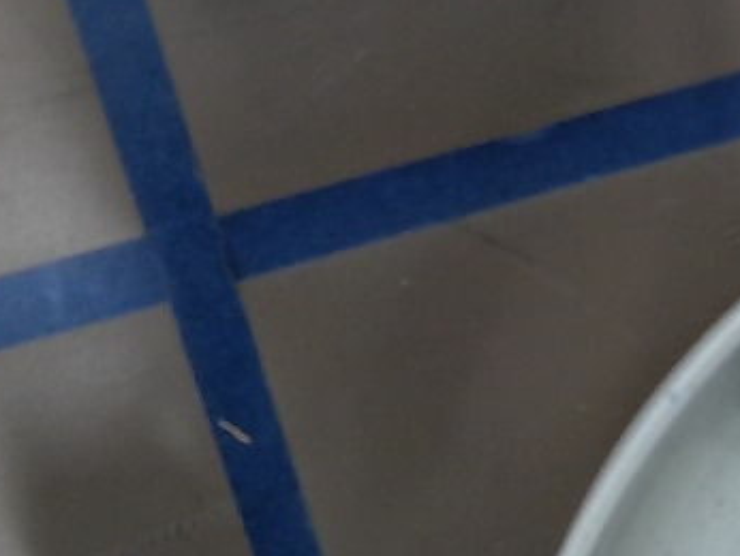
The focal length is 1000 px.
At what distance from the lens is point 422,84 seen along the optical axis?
0.162m

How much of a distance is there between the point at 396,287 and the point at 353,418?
2.4 centimetres

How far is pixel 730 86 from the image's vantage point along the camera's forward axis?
0.544 feet

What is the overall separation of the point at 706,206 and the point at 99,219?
0.100 metres

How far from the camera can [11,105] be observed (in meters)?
0.159

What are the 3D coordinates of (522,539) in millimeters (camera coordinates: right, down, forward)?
(28, 48, 178)

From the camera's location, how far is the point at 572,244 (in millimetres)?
169

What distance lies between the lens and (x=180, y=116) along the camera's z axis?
0.161 m

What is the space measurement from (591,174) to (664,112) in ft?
0.053

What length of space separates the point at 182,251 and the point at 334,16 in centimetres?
4.4

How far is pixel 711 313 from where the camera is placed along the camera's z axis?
0.567ft

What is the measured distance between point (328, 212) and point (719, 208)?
0.221 ft

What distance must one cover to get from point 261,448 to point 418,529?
0.102 ft

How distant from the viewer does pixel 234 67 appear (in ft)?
0.525

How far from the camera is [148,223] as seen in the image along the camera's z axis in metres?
0.164

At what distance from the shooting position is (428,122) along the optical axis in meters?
0.163

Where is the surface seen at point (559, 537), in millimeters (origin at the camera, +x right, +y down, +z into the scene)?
(34, 48, 179)

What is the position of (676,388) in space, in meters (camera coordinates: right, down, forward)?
(0.052, 0.019, 0.164)
